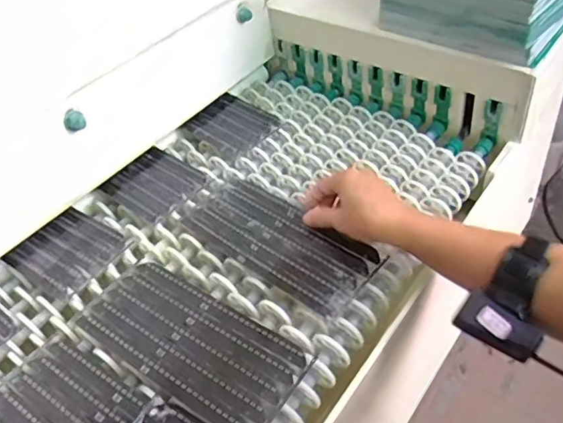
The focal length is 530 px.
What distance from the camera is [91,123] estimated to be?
72.7cm

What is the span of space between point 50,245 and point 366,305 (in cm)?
37.4

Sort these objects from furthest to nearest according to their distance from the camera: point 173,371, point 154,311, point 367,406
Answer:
1. point 367,406
2. point 154,311
3. point 173,371

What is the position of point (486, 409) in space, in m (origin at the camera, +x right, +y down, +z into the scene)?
(0.505, 0.487, 1.271)

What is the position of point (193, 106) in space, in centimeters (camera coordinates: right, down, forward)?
(-12.6, -15.3, 77.5)

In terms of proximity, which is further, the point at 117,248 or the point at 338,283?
the point at 117,248

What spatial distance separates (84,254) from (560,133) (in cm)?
186.3

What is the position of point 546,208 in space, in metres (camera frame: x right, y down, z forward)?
(0.917, -0.011, 1.756)

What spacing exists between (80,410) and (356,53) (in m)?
0.562

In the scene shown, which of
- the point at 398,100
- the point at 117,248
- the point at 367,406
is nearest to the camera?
the point at 117,248

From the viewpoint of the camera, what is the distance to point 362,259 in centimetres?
54.7

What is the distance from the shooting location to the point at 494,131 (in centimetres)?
67.5

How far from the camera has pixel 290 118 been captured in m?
0.765

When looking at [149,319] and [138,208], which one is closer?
[149,319]

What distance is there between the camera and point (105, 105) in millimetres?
731

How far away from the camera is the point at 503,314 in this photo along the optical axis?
0.437m

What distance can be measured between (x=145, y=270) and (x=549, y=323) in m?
0.405

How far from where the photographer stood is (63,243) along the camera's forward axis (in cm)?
63.9

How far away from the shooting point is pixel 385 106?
2.544ft

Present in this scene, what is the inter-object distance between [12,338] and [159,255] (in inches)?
6.41

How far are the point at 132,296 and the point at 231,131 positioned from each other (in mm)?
287

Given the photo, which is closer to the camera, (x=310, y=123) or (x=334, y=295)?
(x=334, y=295)

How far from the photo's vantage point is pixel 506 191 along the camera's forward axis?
90.5 cm
